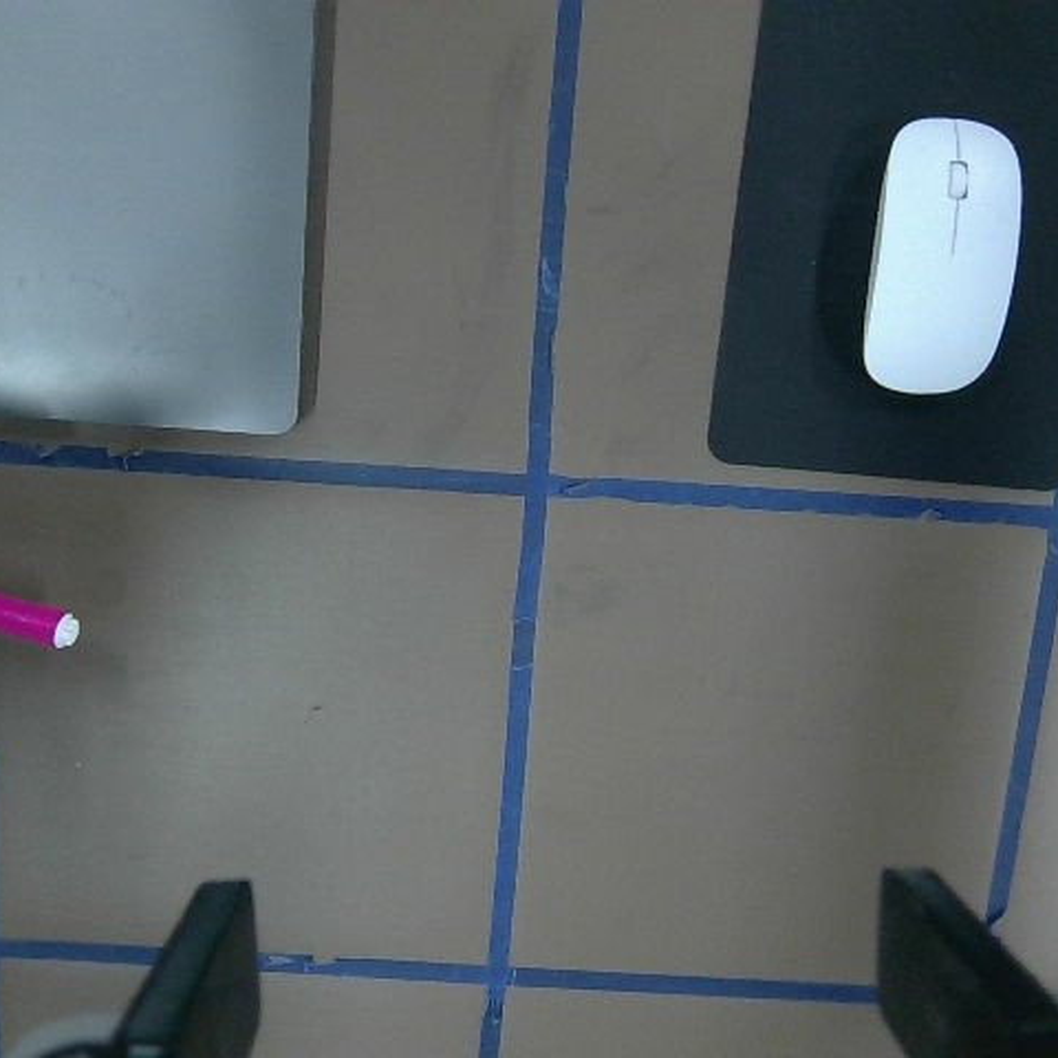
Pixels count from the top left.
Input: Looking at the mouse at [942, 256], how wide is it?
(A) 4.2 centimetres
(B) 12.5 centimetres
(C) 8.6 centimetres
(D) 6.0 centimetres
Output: D
